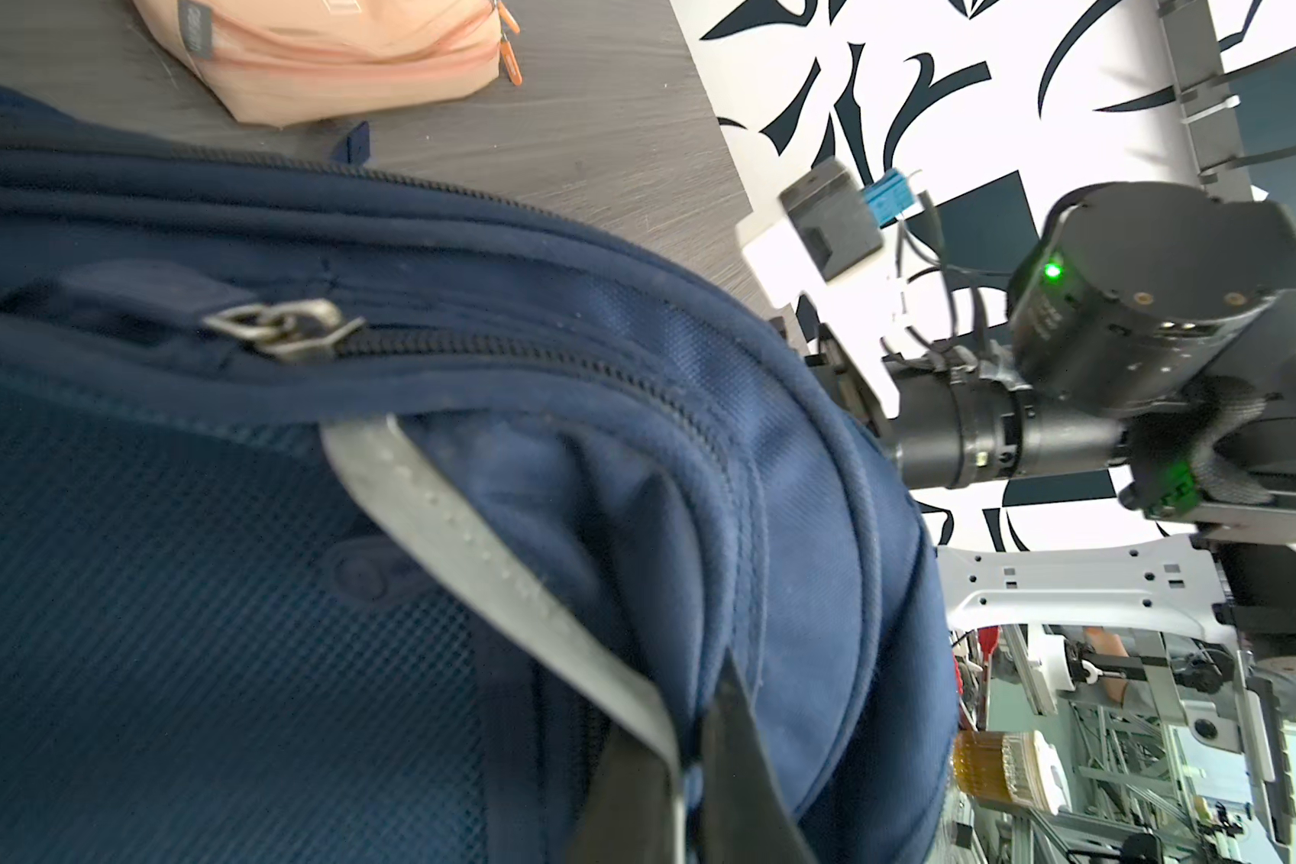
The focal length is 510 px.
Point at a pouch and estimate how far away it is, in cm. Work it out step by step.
Location: (323, 36)
Edges: (153, 37), (502, 37)
Span in pixels = 502 − 153 = 349 px
Actual span ≈ 20.2 cm
Depth = focal length × actual span / span in pixels = 510 × 20.2 / 349 = 29.5 cm
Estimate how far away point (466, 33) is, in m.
0.36
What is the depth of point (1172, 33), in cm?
48.5
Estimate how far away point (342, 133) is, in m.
0.31
